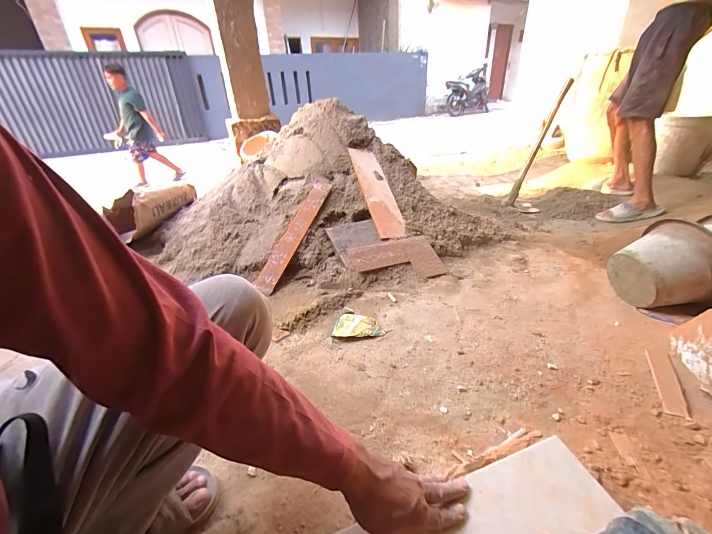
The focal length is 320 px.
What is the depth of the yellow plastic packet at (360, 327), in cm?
83.7
